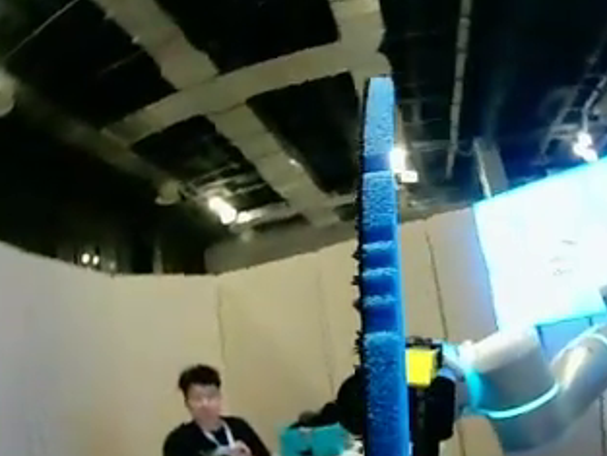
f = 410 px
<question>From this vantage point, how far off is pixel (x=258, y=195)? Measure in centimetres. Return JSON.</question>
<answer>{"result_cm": 621.2}</answer>
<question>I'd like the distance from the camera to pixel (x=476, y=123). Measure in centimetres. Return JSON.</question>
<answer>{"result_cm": 509.5}</answer>
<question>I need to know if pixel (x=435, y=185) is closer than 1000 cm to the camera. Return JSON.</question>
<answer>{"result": true}</answer>
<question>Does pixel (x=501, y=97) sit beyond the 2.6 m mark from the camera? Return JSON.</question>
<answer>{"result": true}</answer>
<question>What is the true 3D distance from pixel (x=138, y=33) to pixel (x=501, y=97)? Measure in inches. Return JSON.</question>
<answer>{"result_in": 168.3}</answer>
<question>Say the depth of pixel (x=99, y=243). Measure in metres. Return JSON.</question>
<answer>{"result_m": 5.058}</answer>
